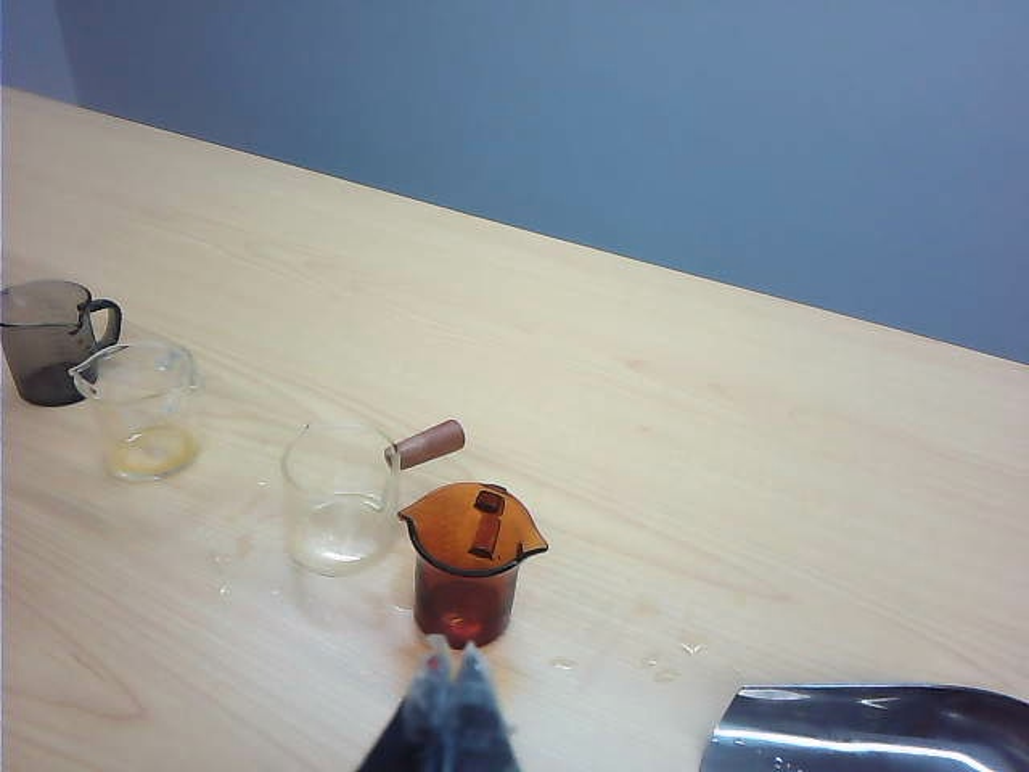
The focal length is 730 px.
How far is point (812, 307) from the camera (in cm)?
70.5
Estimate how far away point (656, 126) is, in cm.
67.4
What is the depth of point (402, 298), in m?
0.629
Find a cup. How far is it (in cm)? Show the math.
Position in the image: (49, 322)
Opposite edges: (61, 282), (61, 404)
Size in pixels = 404 - 282 = 122 px
Physical size ≈ 8.0 cm
Distance = focal length · physical size / size in pixels = 730 · 8.0 / 122 = 47.9 cm
